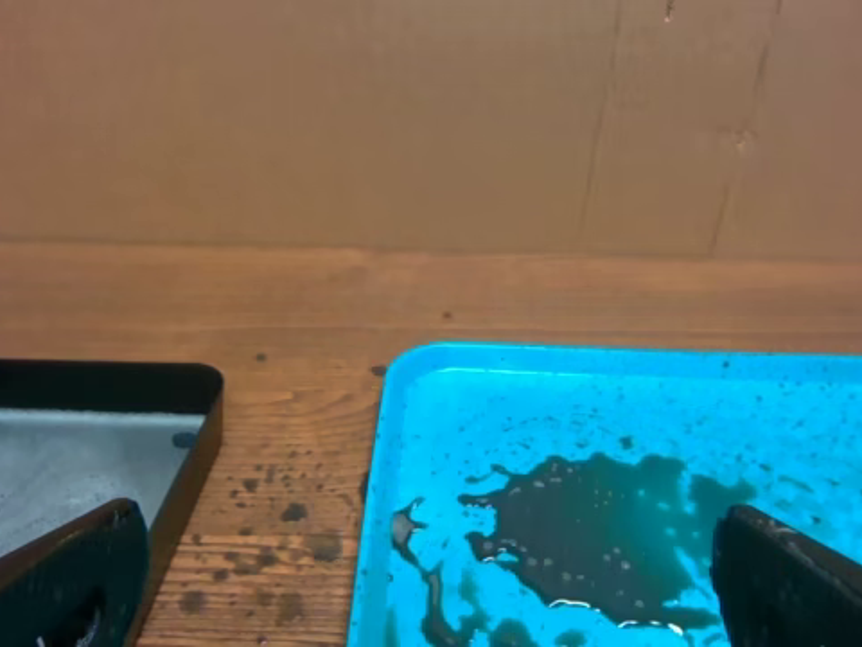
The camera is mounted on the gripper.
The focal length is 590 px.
Centering the tool tip on the light blue plate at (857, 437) calls for a sideways translation of twenty-seven centimetres to the right.
In the gripper's forward direction, the gap from the tips to the light blue plate measures twenty-three centimetres.
